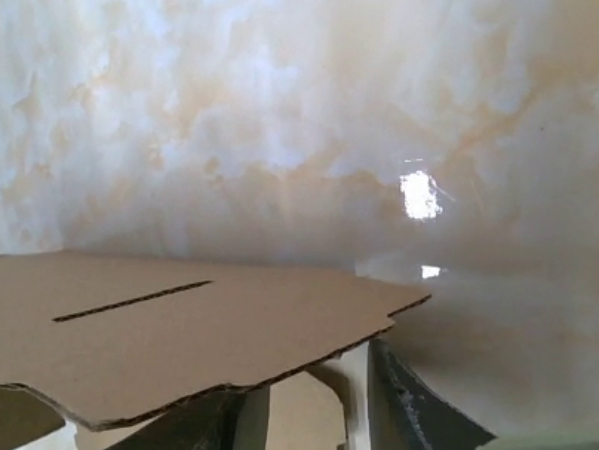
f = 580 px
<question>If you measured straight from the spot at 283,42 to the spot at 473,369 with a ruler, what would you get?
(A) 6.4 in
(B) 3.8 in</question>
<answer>(B) 3.8 in</answer>
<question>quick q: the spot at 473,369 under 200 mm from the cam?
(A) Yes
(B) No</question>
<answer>(A) Yes</answer>
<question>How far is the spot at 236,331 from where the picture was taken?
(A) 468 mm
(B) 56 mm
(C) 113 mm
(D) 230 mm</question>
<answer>(C) 113 mm</answer>
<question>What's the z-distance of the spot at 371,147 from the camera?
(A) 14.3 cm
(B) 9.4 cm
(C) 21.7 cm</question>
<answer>(A) 14.3 cm</answer>
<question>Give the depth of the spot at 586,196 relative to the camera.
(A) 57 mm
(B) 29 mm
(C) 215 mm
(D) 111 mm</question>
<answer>(D) 111 mm</answer>
